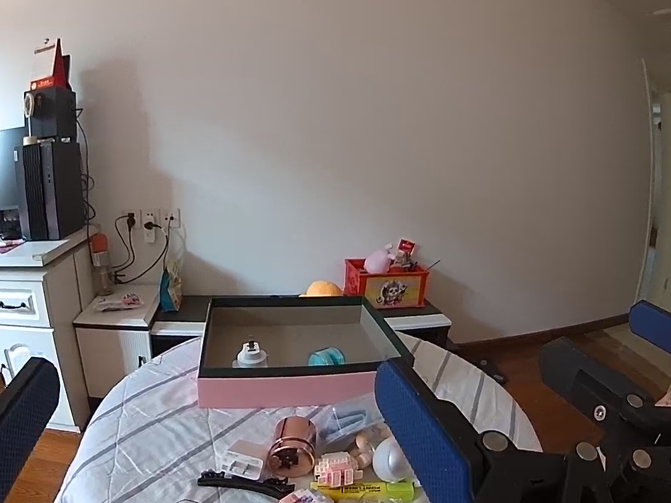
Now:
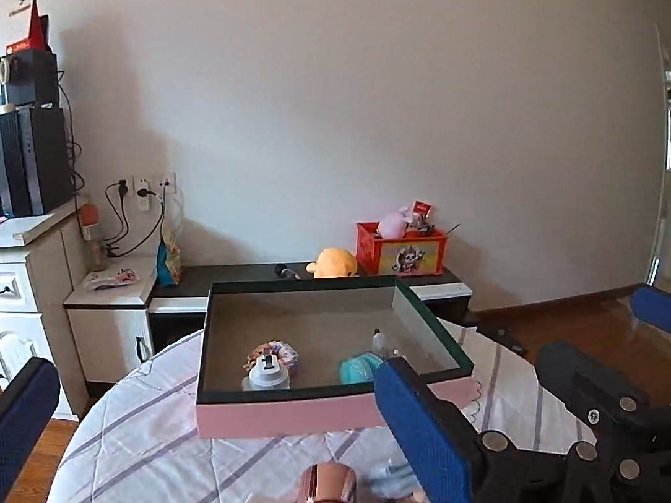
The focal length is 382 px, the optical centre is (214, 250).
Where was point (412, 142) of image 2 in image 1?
[398, 185]
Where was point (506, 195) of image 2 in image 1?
[489, 233]
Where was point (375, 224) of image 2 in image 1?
[361, 260]
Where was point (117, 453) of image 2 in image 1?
[135, 415]
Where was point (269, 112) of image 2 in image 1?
[267, 156]
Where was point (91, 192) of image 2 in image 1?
[102, 223]
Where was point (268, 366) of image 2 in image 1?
[251, 349]
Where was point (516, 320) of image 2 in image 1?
[498, 351]
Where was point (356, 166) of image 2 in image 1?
[346, 207]
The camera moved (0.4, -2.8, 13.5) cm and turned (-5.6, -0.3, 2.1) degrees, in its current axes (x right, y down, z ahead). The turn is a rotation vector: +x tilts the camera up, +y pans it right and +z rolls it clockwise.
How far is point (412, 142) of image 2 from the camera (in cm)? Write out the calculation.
Same point in image 1: (398, 185)
Lens distortion: too large to triangulate
Depth ≈ 139.0 cm
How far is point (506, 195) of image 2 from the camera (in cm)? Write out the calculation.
Same point in image 1: (489, 233)
Lens distortion: too large to triangulate
Depth ≈ 142.5 cm
